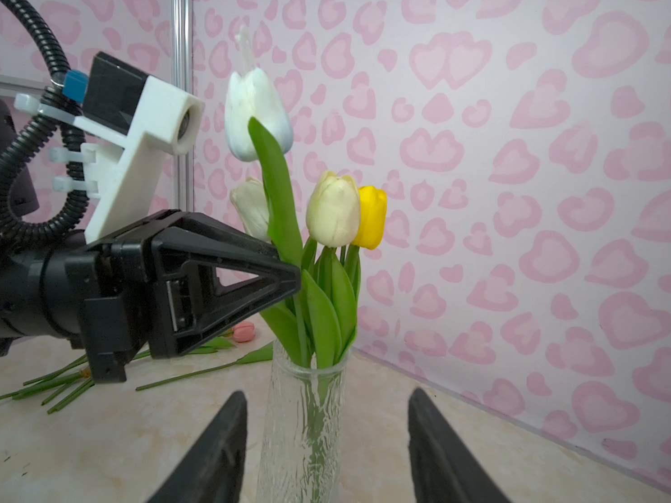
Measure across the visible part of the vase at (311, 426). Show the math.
Actual size ≈ 6.4 cm
Endpoints: (265, 421), (340, 430)
Size in pixels = √((340 - 265)² + (430 - 421)²) = 76 px
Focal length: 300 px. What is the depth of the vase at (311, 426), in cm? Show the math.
Distance from the camera = focal length × actual size / size in pixels = 300 × 6.4 / 76 = 25.3 cm
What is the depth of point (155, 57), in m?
0.684
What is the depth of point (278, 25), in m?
0.609
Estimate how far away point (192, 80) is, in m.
0.739
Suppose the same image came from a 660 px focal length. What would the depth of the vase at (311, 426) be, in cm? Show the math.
Distance from the camera = focal length × actual size / size in pixels = 660 × 6.4 / 76 = 55.6 cm
